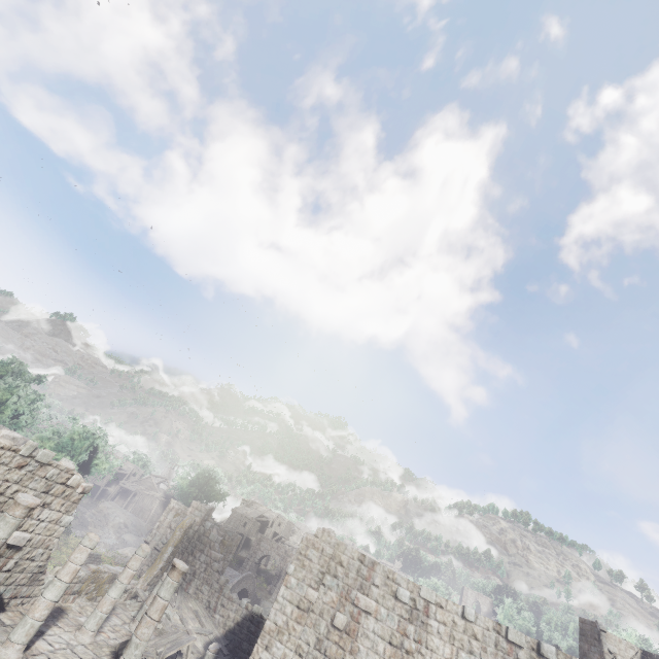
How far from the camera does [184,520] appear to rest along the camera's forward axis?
2205 centimetres

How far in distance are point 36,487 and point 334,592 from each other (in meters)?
11.5

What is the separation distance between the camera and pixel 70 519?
1334 cm

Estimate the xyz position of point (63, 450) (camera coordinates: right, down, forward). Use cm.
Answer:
(-2286, 1039, 2830)

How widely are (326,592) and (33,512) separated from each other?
11110 mm

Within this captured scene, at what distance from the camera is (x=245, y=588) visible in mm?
42094

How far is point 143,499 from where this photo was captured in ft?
220

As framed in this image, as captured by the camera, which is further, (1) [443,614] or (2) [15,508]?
(1) [443,614]

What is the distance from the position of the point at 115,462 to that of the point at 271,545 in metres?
36.4

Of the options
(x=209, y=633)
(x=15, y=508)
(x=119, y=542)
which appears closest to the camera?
(x=15, y=508)

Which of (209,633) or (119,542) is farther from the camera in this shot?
(119,542)

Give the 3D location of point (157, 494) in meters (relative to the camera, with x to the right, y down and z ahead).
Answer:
(-35.14, 33.67, 67.12)

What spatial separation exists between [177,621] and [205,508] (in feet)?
20.4

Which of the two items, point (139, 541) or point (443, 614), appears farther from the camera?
point (139, 541)

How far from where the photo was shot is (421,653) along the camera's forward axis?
1120 centimetres

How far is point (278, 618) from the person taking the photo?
11.7m

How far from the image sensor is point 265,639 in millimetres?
11430

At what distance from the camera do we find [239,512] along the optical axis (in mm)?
65938

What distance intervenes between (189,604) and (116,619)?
503 centimetres

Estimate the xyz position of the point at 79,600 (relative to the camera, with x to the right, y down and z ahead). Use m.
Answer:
(-11.49, 12.49, 15.16)

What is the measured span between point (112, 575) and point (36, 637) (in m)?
5.68

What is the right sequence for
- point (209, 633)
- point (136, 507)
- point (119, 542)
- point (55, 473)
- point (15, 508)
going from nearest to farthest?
point (15, 508)
point (55, 473)
point (209, 633)
point (119, 542)
point (136, 507)

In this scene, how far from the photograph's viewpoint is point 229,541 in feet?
98.2
